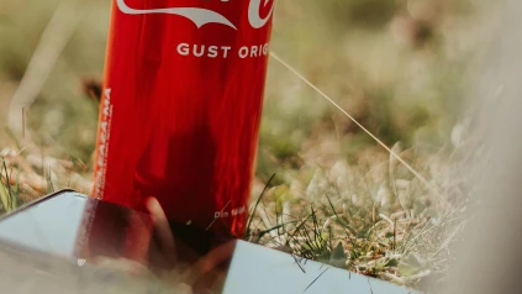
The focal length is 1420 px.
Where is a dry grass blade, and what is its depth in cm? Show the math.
Location: (365, 131)
Endpoints: (272, 52), (452, 205)
Apparent size = √((452 − 272)² + (205 − 52)²) = 236 px
Real size ≈ 8.6 cm
Depth = focal length × real size / apparent size = 1420 × 8.6 / 236 = 51.7 cm
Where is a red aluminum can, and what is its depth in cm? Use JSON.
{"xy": [191, 31], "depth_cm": 50.4}
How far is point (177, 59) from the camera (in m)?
0.51
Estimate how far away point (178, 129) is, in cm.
51.3
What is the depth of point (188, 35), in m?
0.50
